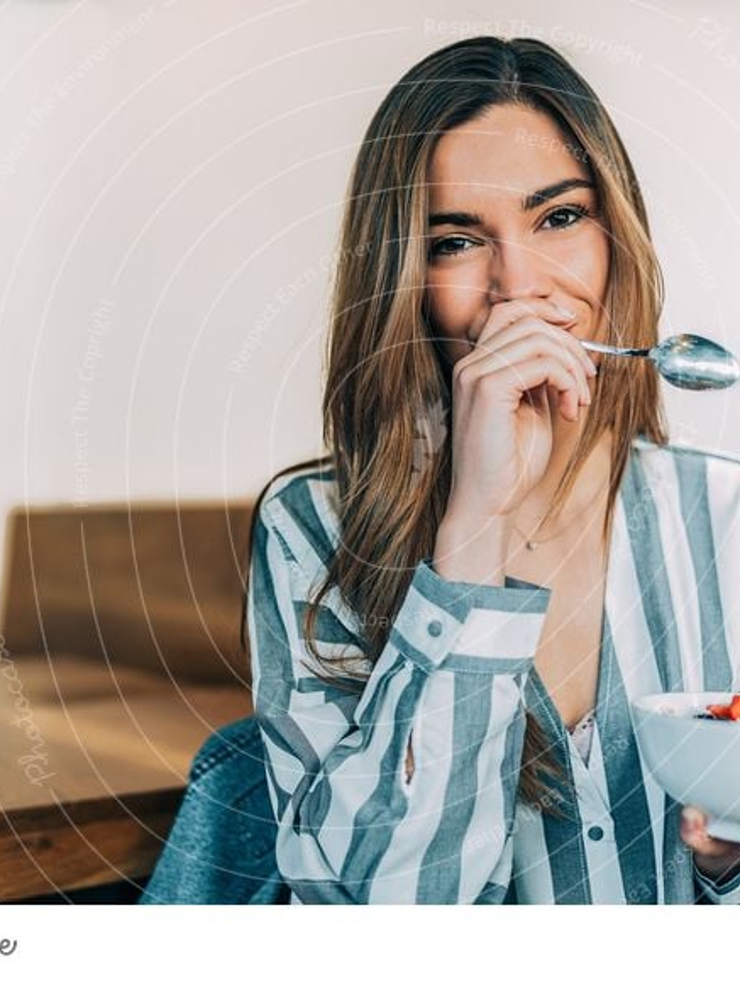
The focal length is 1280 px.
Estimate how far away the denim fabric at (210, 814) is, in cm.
76.2
